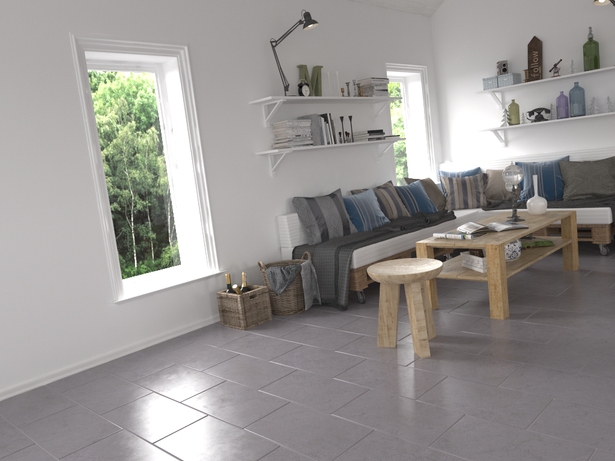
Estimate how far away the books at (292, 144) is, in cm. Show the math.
Endpoints: (272, 146), (312, 142)
Actual span ~ 34.7 cm
Apparent span = sqrt((312 - 272)**2 + (146 - 142)**2) = 40 px
Focal length ~ 530 px
Distance from the camera = focal length * actual span / apparent span = 530 * 34.7 / 40 = 459.8 cm
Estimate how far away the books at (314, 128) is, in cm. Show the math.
Endpoints: (310, 114), (315, 146)
Actual span ~ 27.8 cm
Apparent span = sqrt((315 - 310)**2 + (146 - 114)**2) = 32 px
Distance from the camera = focal length * actual span / apparent span = 530 * 27.8 / 32 = 460.4 cm
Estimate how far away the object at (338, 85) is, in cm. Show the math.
Endpoints: (337, 71), (339, 96)
Actual span ~ 23.6 cm
Apparent span = sqrt((339 - 337)**2 + (96 - 71)**2) = 25 px
Distance from the camera = focal length * actual span / apparent span = 530 * 23.6 / 25 = 500.3 cm
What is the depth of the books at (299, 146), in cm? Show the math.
Endpoints: (277, 148), (312, 144)
Actual span ~ 30.4 cm
Apparent span = sqrt((312 - 277)**2 + (148 - 144)**2) = 35 px
Distance from the camera = focal length * actual span / apparent span = 530 * 30.4 / 35 = 460.3 cm
